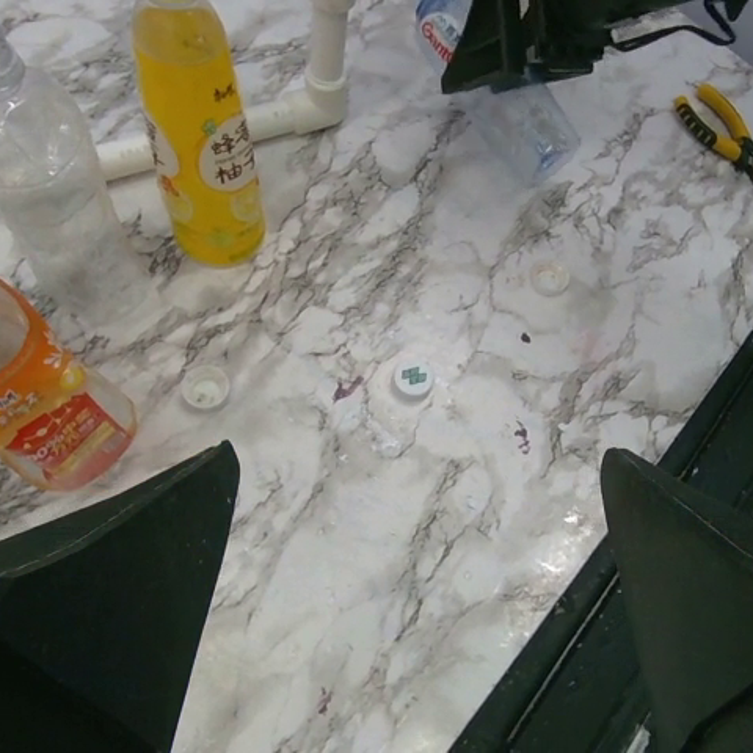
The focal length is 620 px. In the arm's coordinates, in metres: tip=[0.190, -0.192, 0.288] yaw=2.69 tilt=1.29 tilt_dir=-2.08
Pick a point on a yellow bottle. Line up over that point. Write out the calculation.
Yellow bottle: pixel (198, 132)
Going straight down, the gripper lands at: (353, 580)
Gap right in the picture ≈ -0.107 m
Gap up in the picture ≈ 0.225 m
Picture right, in the arm's axes = (cos(yaw), sin(yaw)) = (cos(2.69), sin(2.69)) = (-0.900, 0.436)
Picture up, in the arm's axes = (-sin(yaw), cos(yaw)) = (-0.436, -0.900)
Move = gap right * picture right + gap up * picture up = -0.107 * (-0.900, 0.436) + 0.225 * (-0.436, -0.900) = (-0.002, -0.249) m
Target = tip + move = (0.190, -0.192) + (-0.002, -0.249) = (0.188, -0.441) m
Distance to move = sqrt((-0.002)^2 + (-0.249)^2) = 0.249 m
Lined up already (within 0.02 m)? 0.249 >= 0.02, so no
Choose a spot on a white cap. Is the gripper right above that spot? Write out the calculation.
White cap: pixel (206, 388)
Going straight down, the gripper lands at: (353, 580)
Gap right in the picture ≈ -0.108 m
Gap up in the picture ≈ 0.126 m
Picture right, in the arm's axes = (cos(yaw), sin(yaw)) = (cos(2.69), sin(2.69)) = (-0.900, 0.436)
Picture up, in the arm's axes = (-sin(yaw), cos(yaw)) = (-0.436, -0.900)
Move = gap right * picture right + gap up * picture up = -0.108 * (-0.900, 0.436) + 0.126 * (-0.436, -0.900) = (0.042, -0.160) m
Target = tip + move = (0.190, -0.192) + (0.042, -0.160) = (0.232, -0.352) m
Distance to move = sqrt(0.042^2 + (-0.160)^2) = 0.165 m
Lined up (within 0.02 m)? 0.165 >= 0.02, so no
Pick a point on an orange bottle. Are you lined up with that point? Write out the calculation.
Orange bottle: pixel (18, 392)
Going straight down, the gripper lands at: (353, 580)
Gap right in the picture ≈ -0.159 m
Gap up in the picture ≈ 0.063 m
Picture right, in the arm's axes = (cos(yaw), sin(yaw)) = (cos(2.69), sin(2.69)) = (-0.900, 0.436)
Picture up, in the arm's axes = (-sin(yaw), cos(yaw)) = (-0.436, -0.900)
Move = gap right * picture right + gap up * picture up = -0.159 * (-0.900, 0.436) + 0.063 * (-0.436, -0.900) = (0.116, -0.126) m
Target = tip + move = (0.190, -0.192) + (0.116, -0.126) = (0.306, -0.318) m
Distance to move = sqrt(0.116^2 + (-0.126)^2) = 0.171 m
Lined up (within 0.02 m)? 0.171 >= 0.02, so no
